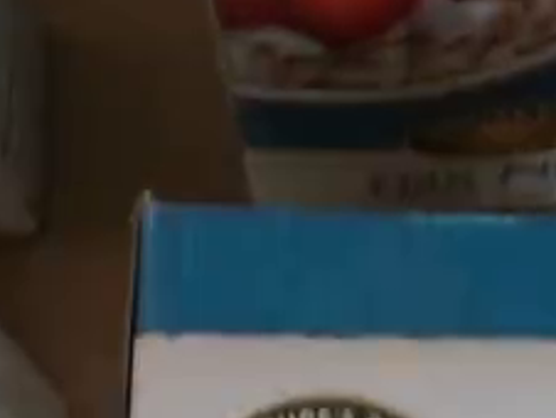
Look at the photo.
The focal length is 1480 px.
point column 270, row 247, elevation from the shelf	8 in.
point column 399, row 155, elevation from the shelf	3 in.
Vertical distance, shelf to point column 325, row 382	8 in.
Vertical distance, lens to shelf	16 in.
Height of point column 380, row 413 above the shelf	8 in.
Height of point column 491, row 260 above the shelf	8 in.
